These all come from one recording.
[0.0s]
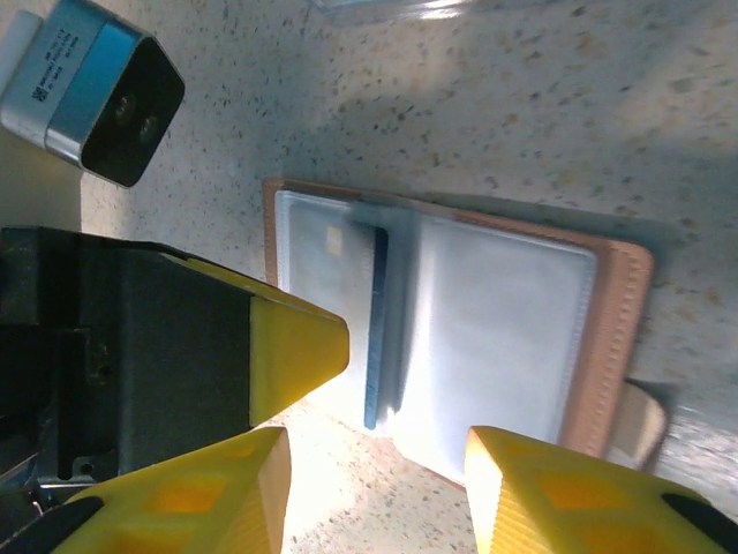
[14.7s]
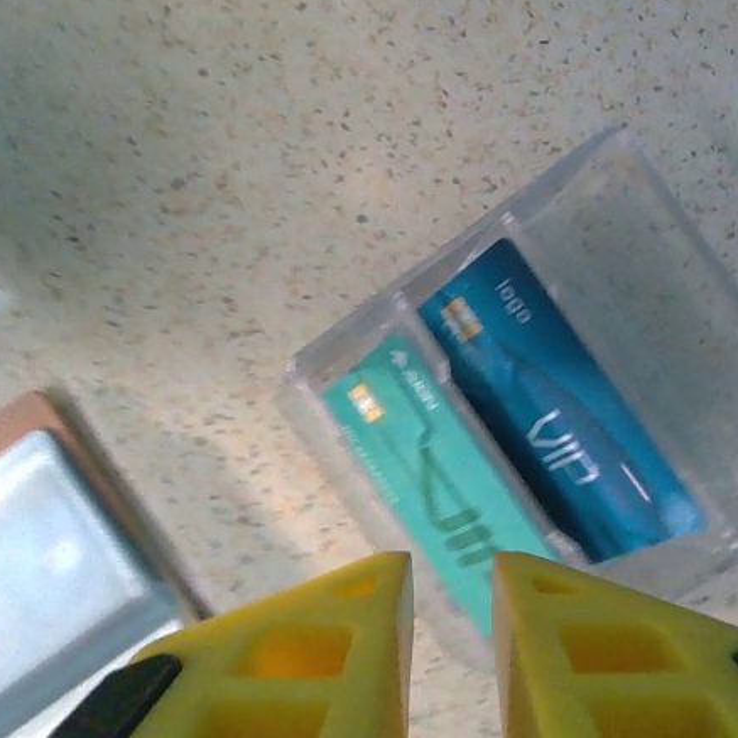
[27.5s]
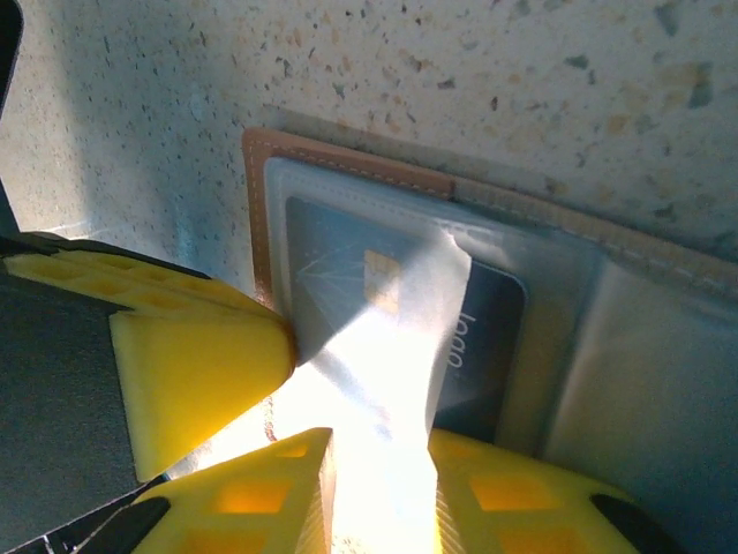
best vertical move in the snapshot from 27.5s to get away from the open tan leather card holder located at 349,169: down
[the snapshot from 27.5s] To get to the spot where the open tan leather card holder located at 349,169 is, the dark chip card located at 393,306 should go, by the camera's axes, 0.01 metres to the left, 0.03 metres up and 0.00 metres forward.
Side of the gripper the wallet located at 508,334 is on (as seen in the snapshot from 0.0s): right
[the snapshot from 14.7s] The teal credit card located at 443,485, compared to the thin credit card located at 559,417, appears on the left side in the image.
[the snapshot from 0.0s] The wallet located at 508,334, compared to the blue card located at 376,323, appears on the right side in the image.
